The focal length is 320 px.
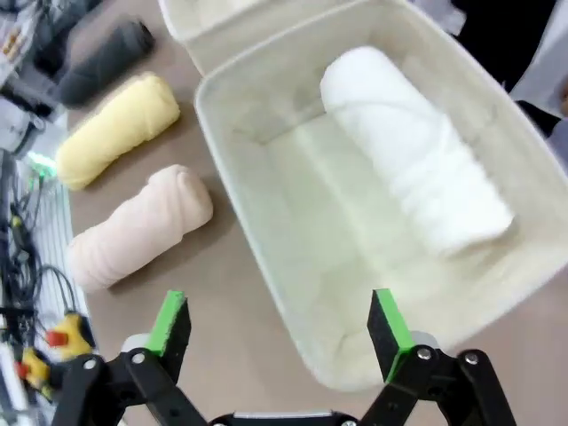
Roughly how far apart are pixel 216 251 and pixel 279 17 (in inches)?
10.21

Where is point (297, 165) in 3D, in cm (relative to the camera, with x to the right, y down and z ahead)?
(1.4, -5.9, 35.1)

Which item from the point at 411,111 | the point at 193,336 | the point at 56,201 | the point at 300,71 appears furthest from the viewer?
the point at 56,201

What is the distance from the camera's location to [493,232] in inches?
8.35

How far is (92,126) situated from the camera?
14.87 inches

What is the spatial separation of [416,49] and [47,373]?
3.125ft

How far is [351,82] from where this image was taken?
26.3 centimetres

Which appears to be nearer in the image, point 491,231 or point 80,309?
point 491,231

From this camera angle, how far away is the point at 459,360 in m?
0.088

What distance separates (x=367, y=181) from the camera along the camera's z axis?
12.84 inches

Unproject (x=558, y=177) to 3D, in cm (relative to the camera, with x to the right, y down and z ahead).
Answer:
(19.8, -3.0, 16.9)

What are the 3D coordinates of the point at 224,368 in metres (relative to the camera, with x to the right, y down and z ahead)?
(-0.067, 0.165, 0.324)

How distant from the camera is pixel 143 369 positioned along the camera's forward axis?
0.086 meters

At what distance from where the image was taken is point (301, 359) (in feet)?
0.995

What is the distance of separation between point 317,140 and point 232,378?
280 mm

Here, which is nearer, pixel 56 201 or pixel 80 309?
pixel 80 309

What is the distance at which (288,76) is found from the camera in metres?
0.302

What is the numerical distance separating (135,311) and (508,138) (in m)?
0.457

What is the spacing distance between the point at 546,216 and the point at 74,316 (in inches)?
30.46

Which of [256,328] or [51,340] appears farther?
[51,340]

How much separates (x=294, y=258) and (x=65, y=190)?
702 mm

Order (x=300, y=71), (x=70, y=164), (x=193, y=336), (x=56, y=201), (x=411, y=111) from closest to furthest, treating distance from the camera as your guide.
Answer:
(x=411, y=111) → (x=300, y=71) → (x=193, y=336) → (x=70, y=164) → (x=56, y=201)

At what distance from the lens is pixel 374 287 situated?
300 mm
